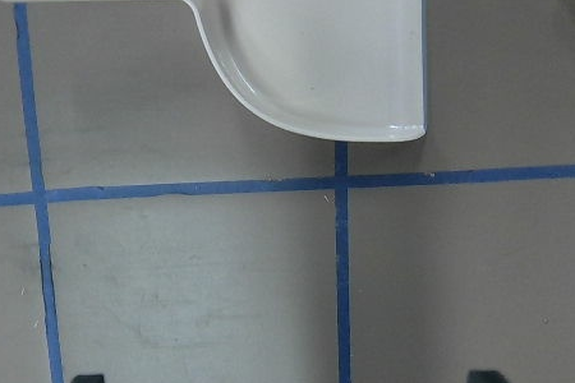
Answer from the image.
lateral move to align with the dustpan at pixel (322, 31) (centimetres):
4.0 right
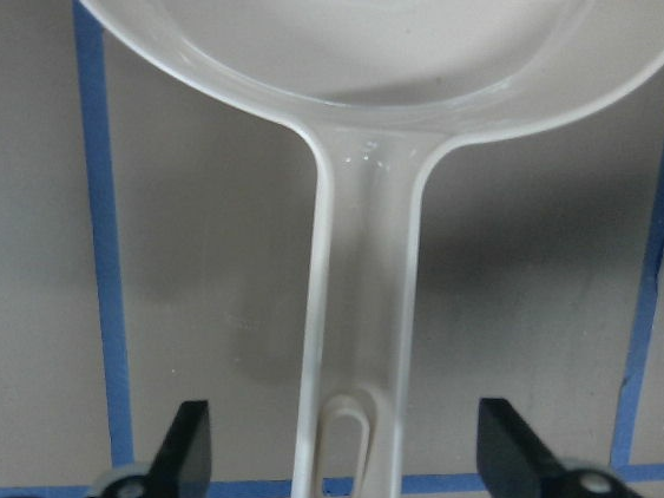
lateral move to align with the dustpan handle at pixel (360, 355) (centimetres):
0.8 right
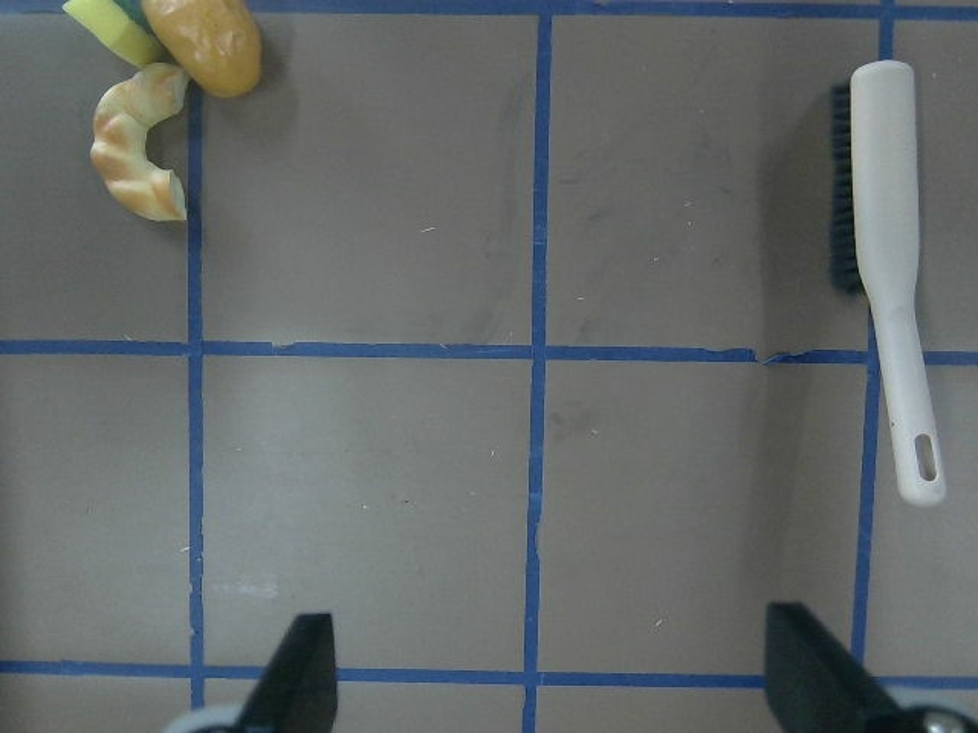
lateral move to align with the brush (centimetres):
23.1 right
